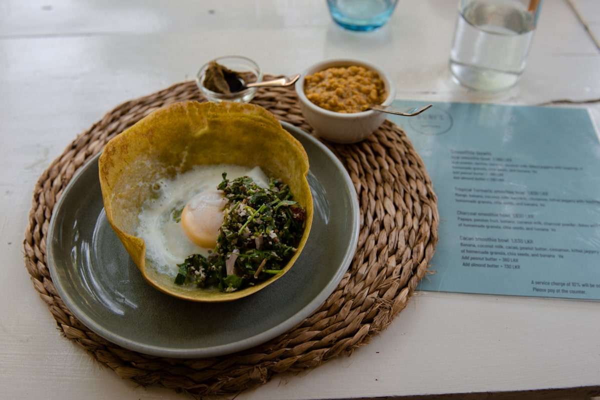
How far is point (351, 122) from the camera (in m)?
0.425
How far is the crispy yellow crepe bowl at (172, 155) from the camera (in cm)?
38.6
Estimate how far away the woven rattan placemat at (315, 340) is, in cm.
37.2
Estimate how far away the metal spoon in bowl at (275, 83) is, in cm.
46.7
